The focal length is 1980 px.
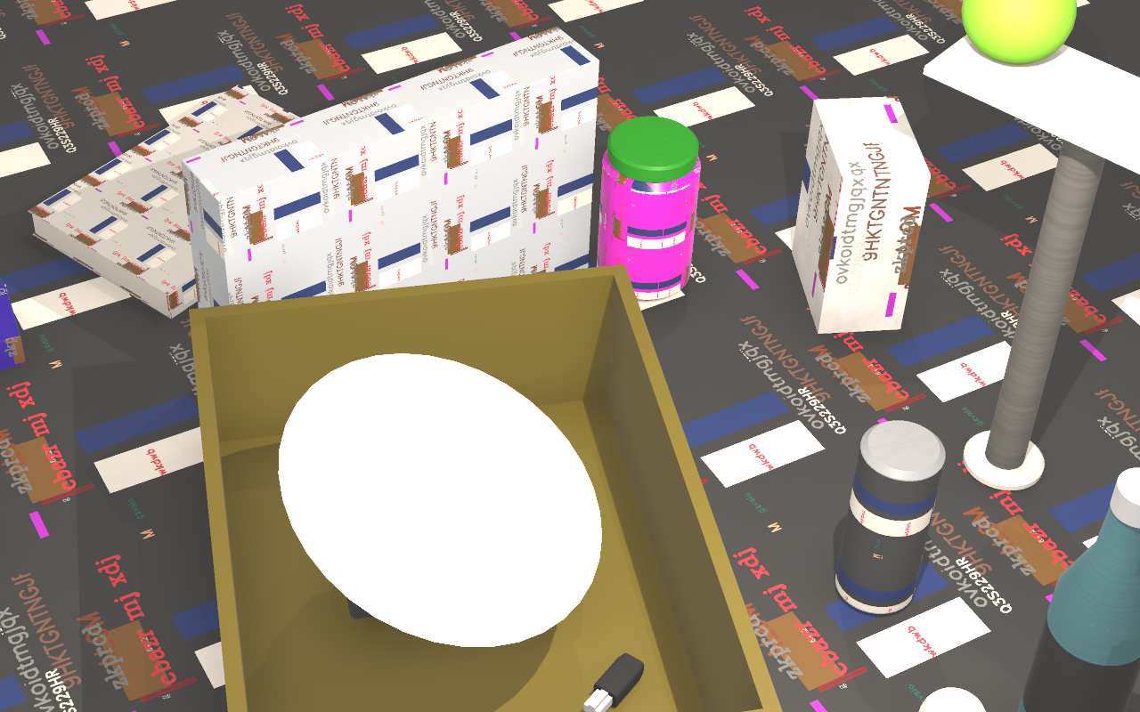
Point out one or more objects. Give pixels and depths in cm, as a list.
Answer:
- jar [649, 204]: 146.4 cm

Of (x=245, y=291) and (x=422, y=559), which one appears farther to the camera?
(x=245, y=291)

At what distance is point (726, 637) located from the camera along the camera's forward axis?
116.1 centimetres

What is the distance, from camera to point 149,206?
1.56 m

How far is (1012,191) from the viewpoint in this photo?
1656mm

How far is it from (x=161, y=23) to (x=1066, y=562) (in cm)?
95.1

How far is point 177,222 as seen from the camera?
60.92 inches

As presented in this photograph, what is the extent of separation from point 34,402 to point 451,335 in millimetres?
311

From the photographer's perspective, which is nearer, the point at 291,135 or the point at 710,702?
the point at 710,702

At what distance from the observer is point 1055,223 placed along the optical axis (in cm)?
125.6

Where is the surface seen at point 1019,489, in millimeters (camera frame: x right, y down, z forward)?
(317, 94, 1393)

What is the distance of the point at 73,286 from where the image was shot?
152.3 cm

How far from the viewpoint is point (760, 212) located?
1.62 meters

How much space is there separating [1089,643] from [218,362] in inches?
23.69

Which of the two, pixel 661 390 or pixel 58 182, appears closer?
pixel 661 390

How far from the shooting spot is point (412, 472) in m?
1.22

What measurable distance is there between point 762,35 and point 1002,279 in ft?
1.25

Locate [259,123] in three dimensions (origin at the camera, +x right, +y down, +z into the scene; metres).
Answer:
(-0.259, -0.194, 1.649)
